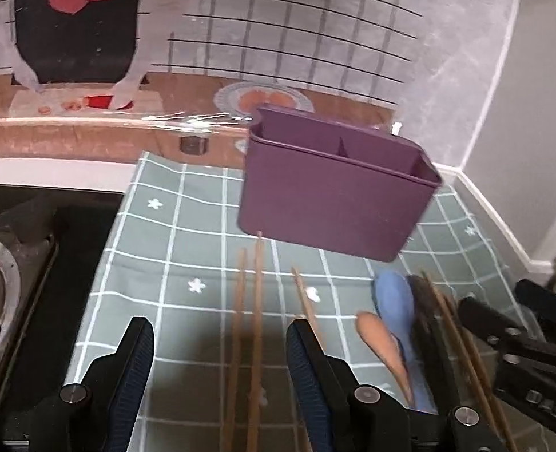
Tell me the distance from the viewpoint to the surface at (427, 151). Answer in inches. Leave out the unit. 18.4
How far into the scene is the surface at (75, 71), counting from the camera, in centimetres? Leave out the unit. 33.4
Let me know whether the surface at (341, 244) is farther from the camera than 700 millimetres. No.
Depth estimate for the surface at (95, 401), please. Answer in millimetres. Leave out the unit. 66
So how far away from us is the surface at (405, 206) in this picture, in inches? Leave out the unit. 12.6
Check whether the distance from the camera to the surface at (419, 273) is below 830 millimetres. Yes.
